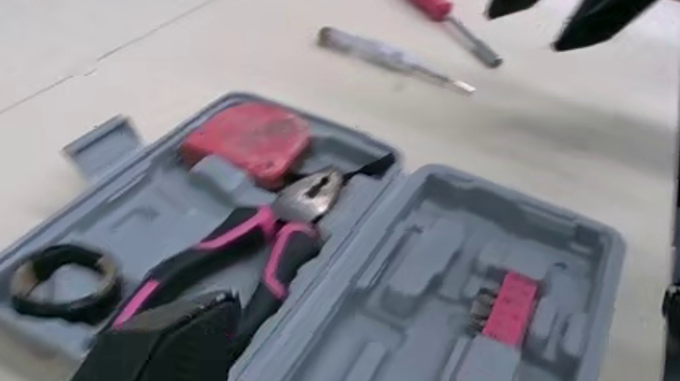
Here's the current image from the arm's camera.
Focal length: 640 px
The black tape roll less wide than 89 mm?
yes
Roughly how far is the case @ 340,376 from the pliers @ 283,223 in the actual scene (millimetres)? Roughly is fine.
about 94 mm
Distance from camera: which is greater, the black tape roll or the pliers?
the pliers
